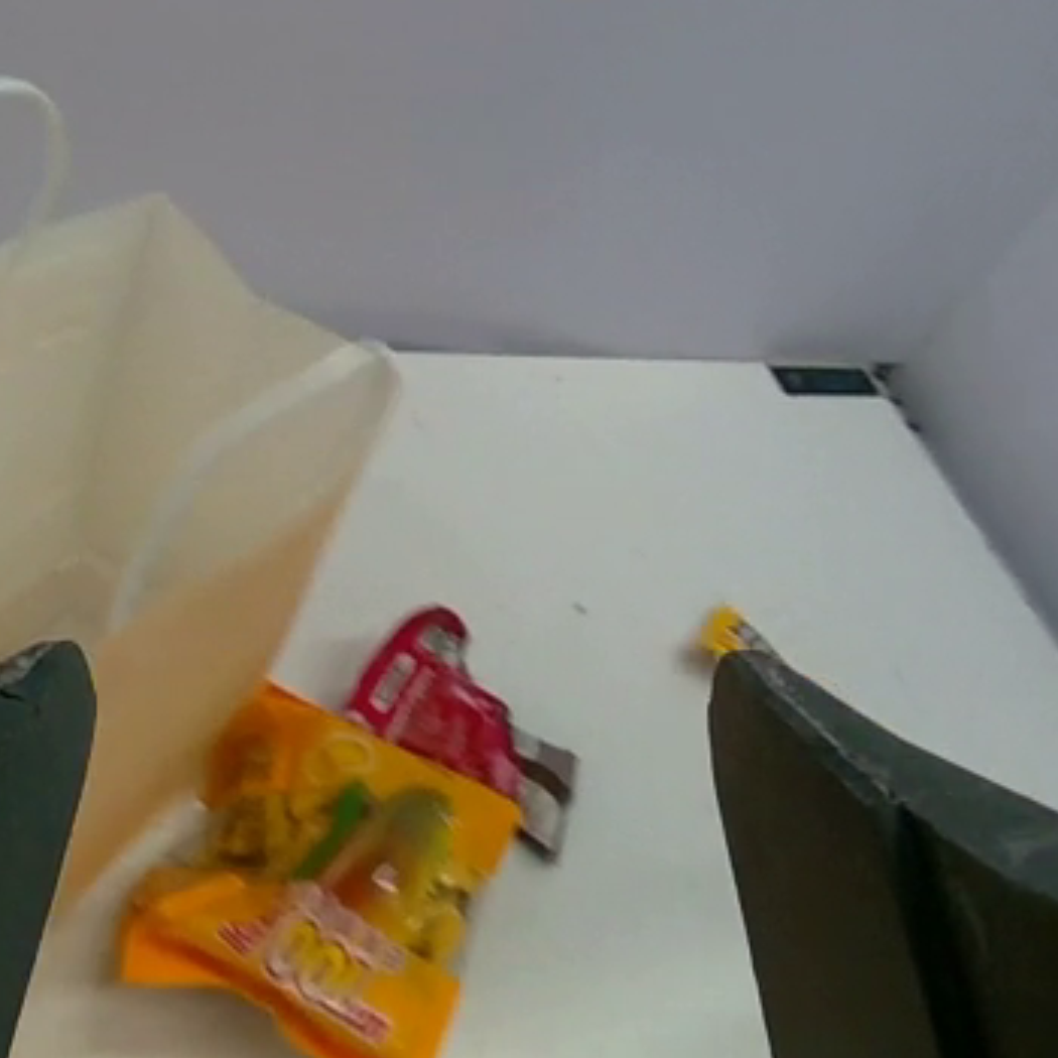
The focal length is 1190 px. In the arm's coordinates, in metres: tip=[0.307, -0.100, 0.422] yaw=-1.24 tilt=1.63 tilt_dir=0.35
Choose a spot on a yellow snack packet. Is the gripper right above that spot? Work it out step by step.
Yellow snack packet: pixel (321, 905)
Going straight down, the gripper lands: below the picture
Error right in the picture ≈ 0.074 m
Error up in the picture ≈ 0.124 m
Picture right, in the arm's axes = (cos(yaw), sin(yaw)) = (cos(-1.24), sin(-1.24)) = (0.325, -0.946)
Picture up, in the arm's axes = (-sin(yaw), cos(yaw)) = (0.946, 0.325)
Move = error right * picture right + error up * picture up = 0.074 * (0.325, -0.946) + 0.124 * (0.946, 0.325) = (0.141, -0.030) m
Target = tip + move = (0.307, -0.100) + (0.141, -0.030) = (0.448, -0.130) m
Length of the move = sqrt(0.141^2 + (-0.030)^2) = 0.144 m
Lined up (within 0.02 m)? 0.144 >= 0.02, so no
